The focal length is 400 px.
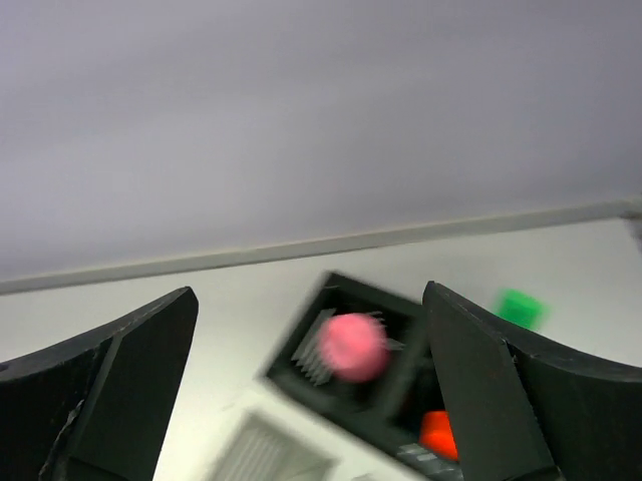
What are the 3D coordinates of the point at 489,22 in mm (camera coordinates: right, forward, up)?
(140, 331, 187)

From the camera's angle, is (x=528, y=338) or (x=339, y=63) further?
(x=339, y=63)

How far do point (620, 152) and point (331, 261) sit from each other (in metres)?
0.346

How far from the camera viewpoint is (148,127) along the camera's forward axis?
0.442m

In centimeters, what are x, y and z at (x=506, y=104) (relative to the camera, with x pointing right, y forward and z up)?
(18.1, 38.9, 13.7)

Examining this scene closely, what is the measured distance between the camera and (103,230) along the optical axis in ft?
1.952

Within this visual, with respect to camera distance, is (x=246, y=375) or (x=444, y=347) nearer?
(x=444, y=347)

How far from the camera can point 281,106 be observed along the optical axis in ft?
1.345

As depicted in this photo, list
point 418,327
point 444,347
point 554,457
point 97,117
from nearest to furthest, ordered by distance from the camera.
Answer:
point 554,457 → point 444,347 → point 418,327 → point 97,117

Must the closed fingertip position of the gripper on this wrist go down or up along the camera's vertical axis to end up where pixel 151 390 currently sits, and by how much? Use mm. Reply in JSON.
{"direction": "down", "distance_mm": 23}

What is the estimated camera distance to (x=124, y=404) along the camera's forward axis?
0.317 feet

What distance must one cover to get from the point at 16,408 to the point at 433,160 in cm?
44.4

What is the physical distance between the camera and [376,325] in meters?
0.310

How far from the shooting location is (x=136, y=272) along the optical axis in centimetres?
62.5

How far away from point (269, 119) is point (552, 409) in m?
0.403

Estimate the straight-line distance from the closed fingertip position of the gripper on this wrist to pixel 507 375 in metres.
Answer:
0.080

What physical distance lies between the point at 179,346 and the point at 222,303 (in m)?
0.399

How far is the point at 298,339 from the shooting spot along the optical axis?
0.314 m

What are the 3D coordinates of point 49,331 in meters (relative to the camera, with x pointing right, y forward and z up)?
(-0.395, 0.566, -0.127)

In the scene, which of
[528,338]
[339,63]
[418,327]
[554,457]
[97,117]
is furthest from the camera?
[97,117]

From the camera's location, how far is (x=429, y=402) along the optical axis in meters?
0.265

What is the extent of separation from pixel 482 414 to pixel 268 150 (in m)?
0.403

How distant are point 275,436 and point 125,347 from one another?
0.207m

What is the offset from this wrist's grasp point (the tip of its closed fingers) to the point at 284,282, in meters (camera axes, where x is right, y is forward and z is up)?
(-0.045, 0.366, -0.031)

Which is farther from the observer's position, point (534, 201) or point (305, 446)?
point (534, 201)

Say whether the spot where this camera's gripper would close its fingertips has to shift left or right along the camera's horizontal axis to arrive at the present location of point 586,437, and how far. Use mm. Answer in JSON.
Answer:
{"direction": "right", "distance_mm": 45}

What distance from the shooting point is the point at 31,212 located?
57.1cm
